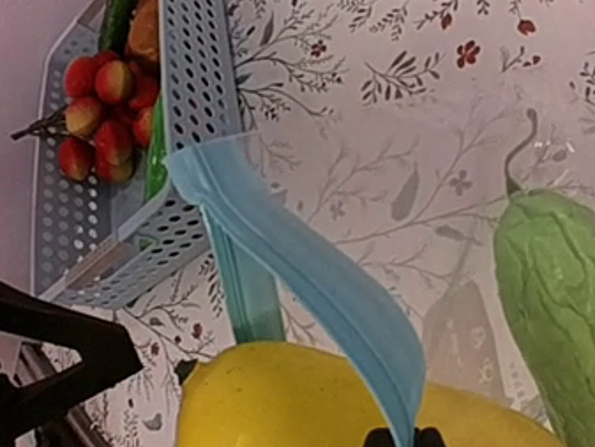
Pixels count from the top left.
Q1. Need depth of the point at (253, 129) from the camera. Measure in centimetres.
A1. 45.1 centimetres

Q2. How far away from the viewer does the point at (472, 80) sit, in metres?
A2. 0.327 metres

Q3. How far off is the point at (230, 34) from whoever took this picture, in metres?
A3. 0.510 metres

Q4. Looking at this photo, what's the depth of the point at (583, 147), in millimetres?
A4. 271 millimetres

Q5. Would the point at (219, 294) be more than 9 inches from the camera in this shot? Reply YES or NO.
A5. YES

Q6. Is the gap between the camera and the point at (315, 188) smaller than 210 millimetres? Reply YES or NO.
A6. NO

